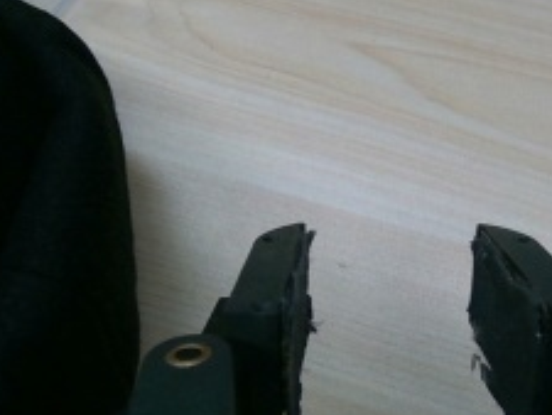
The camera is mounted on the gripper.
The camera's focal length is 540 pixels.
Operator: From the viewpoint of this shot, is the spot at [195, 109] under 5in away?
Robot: no
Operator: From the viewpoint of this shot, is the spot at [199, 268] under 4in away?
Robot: no
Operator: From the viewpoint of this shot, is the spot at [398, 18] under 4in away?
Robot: no
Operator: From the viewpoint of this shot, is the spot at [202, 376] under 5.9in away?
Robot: yes
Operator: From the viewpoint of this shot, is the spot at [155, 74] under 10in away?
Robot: yes
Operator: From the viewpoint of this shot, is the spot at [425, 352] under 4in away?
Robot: no
